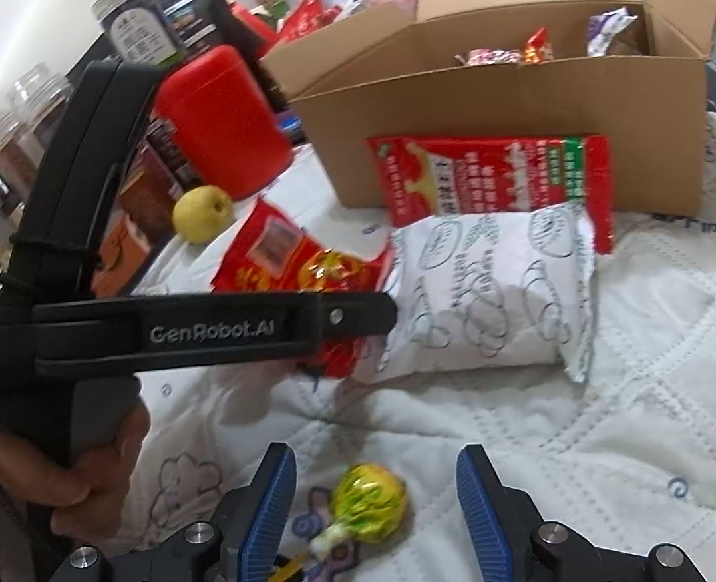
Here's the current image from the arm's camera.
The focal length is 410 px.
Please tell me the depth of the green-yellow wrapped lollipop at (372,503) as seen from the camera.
Depth: 11.9 cm.

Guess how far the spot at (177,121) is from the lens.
I'd estimate 34.3 cm.

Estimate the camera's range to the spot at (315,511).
About 14.4 cm from the camera.

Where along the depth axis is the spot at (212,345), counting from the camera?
Approximately 10.2 cm.

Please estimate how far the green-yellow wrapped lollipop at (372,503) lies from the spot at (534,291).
Approximately 9.0 cm.

